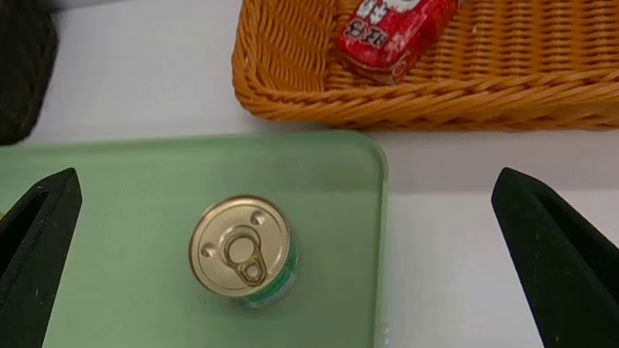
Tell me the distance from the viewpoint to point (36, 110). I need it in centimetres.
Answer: 47.2 cm.
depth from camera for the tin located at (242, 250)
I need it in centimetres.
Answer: 32.5 cm.
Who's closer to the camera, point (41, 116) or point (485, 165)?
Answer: Point (485, 165).
